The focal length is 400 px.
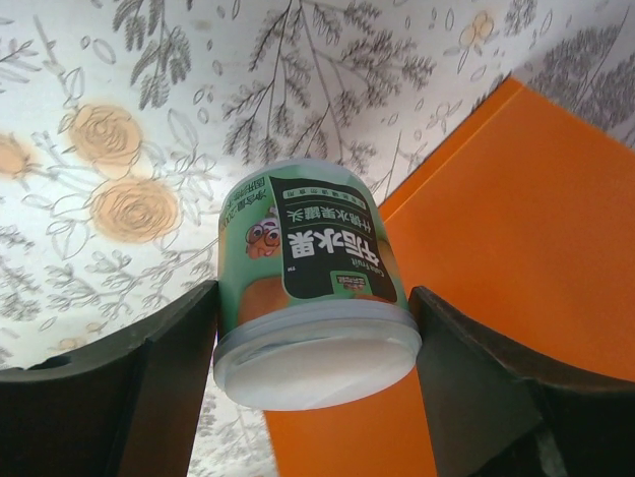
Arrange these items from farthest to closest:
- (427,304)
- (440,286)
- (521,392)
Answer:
(440,286)
(427,304)
(521,392)

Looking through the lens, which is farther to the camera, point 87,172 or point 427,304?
point 87,172

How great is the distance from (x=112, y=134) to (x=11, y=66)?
0.123 ft

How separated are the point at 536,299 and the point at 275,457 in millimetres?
172

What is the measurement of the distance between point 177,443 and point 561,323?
144mm

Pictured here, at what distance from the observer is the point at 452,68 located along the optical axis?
0.19 metres

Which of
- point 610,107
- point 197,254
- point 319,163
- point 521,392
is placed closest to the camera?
point 521,392

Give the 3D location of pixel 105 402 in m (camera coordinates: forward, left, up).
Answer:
(0.071, 0.039, -0.030)

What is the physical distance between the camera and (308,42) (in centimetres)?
16.4

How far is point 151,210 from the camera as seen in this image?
19.3 centimetres

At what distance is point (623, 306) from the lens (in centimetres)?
14.1

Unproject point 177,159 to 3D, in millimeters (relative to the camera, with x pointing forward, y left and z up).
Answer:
(180, 64, 36)

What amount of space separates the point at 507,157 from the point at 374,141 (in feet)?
0.22

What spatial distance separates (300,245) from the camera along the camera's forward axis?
125mm

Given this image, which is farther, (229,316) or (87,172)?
(87,172)

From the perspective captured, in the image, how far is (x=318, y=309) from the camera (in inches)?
4.34

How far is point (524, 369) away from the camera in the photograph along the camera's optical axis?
7.1 cm

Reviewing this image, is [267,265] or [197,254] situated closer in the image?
[267,265]

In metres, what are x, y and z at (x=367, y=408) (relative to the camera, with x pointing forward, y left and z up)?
(0.202, -0.026, -0.088)

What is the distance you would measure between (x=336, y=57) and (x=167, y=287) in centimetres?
15.5

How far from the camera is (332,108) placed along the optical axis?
7.41 inches

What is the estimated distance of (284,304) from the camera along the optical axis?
113mm

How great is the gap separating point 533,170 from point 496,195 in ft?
0.07
